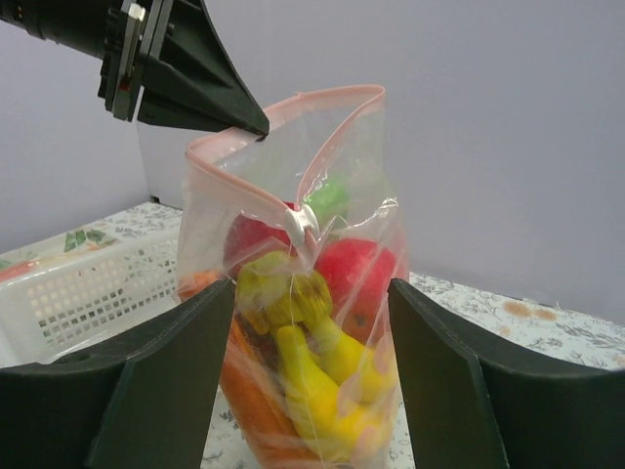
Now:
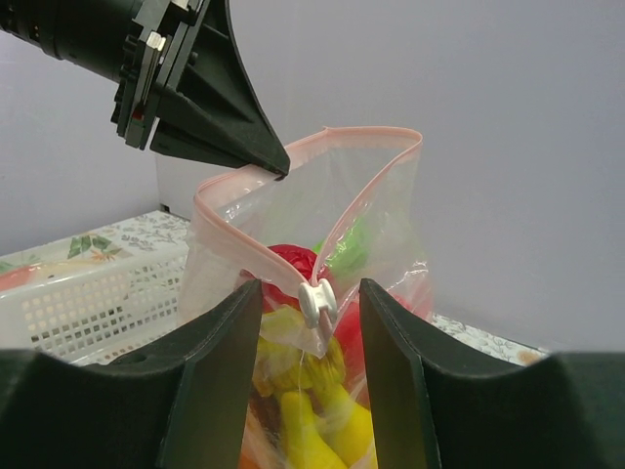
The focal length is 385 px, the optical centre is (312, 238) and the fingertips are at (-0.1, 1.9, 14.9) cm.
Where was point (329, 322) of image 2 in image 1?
[314, 239]
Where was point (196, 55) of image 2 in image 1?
[173, 26]
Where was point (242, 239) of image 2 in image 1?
[232, 182]
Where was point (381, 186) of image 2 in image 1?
[349, 134]
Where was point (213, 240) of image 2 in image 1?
[206, 187]
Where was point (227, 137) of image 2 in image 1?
[209, 101]
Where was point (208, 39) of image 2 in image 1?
[182, 12]
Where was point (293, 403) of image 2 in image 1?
[288, 334]
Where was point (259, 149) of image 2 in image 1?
[239, 111]
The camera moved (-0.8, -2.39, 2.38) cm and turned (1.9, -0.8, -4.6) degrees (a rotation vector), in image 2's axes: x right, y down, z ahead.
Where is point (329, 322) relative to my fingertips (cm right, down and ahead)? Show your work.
Match in image 1: (314, 239)
Lens distortion: small
Without the rotation = (314, 239) rotated by (-1.9, 0.8, 4.6) degrees = (319, 252)
Disparity in y = 252 - 322 = -70 px
Pixels from centre = 252 - 238 = 14 px
Depth = (focal length * move down - pixels from centre * move ahead) / disparity = (385 * (-2.39) - 14 * 2.38) / (-70) = (-920.15 - 33.32) / (-70) = -953.47 / (-70) = 13.6 cm
Right of the camera = (x - centre x) * depth / focal length = (329 - 312) * 13.6 / 385 = 0.6 cm
Down from the camera = (y - centre y) * depth / focal length = (322 - 238) * 13.6 / 385 = 3.0 cm
Offset = (right, down, depth) - fingertips = (0.6, 3.0, 13.6) - (-0.1, 1.9, 14.9) = (0.7, 1.1, -1.3) cm
Would closing now pinch that exact spot? yes
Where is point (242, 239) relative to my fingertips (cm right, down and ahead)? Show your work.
Match in image 1: (232, 182)
Lens distortion: small
Without the rotation = (232, 182) rotated by (-1.9, 0.8, 4.6) degrees = (242, 189)
Disparity in y = 189 - 239 = -50 px
Pixels from centre = 189 - 238 = -49 px
Depth = (focal length * move down - pixels from centre * move ahead) / disparity = (385 * (-2.39) - (-49) * 2.38) / (-50) = (-920.15 - (-116.62)) / (-50) = -803.53 / (-50) = 16.1 cm
Right of the camera = (x - centre x) * depth / focal length = (242 - 312) * 16.1 / 385 = -2.9 cm
Down from the camera = (y - centre y) * depth / focal length = (239 - 238) * 16.1 / 385 = 0.0 cm
Offset = (right, down, depth) - fingertips = (-2.9, 0.0, 16.1) - (-0.1, 1.9, 14.9) = (-2.8, -1.9, 1.2) cm
Would closing now pinch that exact spot? no
